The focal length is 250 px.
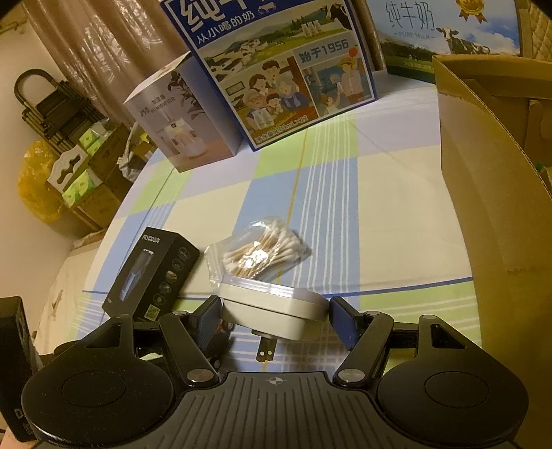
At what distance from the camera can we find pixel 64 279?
1112 millimetres

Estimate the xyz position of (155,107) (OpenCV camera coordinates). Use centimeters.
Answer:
(-19.2, -20.9, 34.1)

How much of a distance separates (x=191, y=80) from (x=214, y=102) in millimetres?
56

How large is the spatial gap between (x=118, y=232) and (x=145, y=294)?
27.3 cm

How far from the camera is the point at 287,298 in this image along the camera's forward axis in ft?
0.394

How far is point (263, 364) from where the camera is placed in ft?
0.641

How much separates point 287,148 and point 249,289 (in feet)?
0.931

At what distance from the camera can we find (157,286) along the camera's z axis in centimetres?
25.7

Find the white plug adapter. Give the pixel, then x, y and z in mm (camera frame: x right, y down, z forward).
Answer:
(273, 307), at (-1, 33, 120)

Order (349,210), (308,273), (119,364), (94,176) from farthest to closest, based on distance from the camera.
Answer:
(94,176) → (349,210) → (308,273) → (119,364)

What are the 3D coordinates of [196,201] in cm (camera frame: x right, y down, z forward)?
(-12.0, -5.6, 37.8)

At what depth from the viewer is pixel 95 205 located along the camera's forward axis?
101.3 cm

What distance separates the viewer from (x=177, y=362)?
6.2 cm

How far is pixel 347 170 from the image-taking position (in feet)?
0.937

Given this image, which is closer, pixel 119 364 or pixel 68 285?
pixel 119 364

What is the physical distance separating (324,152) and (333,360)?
0.830 ft

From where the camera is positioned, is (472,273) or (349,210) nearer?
(472,273)

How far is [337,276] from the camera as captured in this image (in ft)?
0.709
